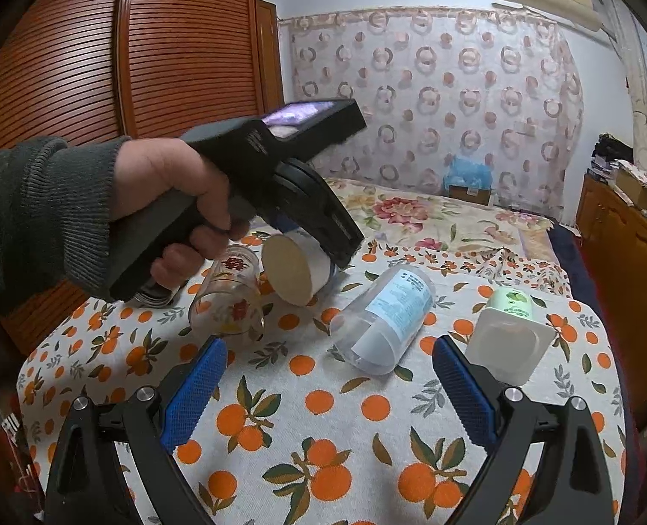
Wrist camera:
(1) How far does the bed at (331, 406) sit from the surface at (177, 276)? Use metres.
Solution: 0.138
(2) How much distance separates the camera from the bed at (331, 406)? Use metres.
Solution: 0.172
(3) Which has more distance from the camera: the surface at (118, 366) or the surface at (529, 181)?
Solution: surface at (529, 181)
